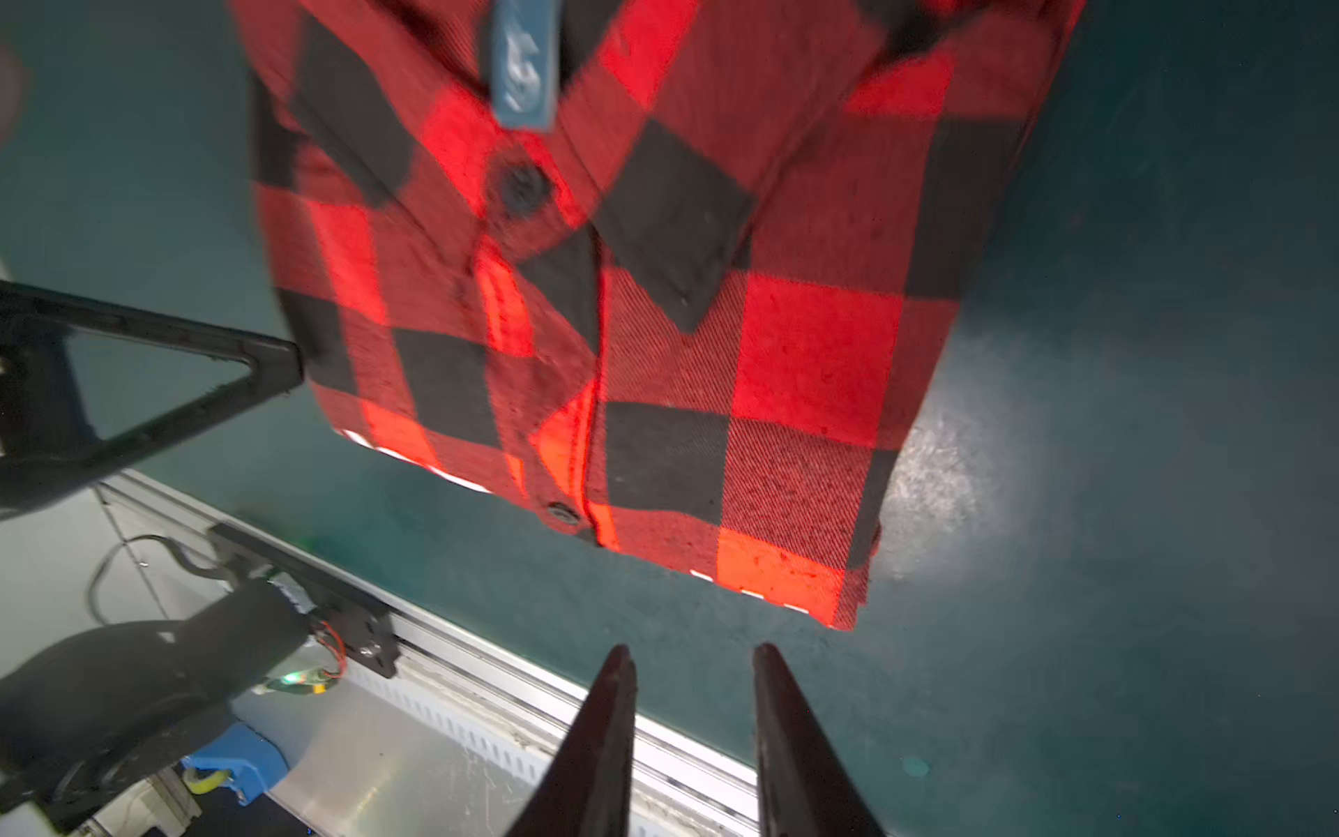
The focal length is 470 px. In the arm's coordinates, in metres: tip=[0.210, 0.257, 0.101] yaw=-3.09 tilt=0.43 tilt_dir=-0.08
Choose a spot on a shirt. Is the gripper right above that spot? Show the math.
Shirt: at (615, 291)
Going straight down, the gripper lands at: (747, 515)
Offset right in the image ≈ -0.037 m
Offset up in the image ≈ 0.061 m
Image right, in the arm's axes = (cos(yaw), sin(yaw)) = (cos(-3.09), sin(-3.09)) = (-0.999, -0.052)
Image up, in the arm's axes = (-sin(yaw), cos(yaw)) = (0.052, -0.999)
Move = offset right × image right + offset up × image up = -0.037 × (-0.999, -0.052) + 0.061 × (0.052, -0.999) = (0.040, -0.059) m
Target = tip + move = (0.210, 0.257) + (0.040, -0.059) = (0.250, 0.198) m
Distance to move = √(0.040² + (-0.059)²) = 0.071 m
Lined up (within 0.02 m)? 0.071 ≥ 0.02, so no
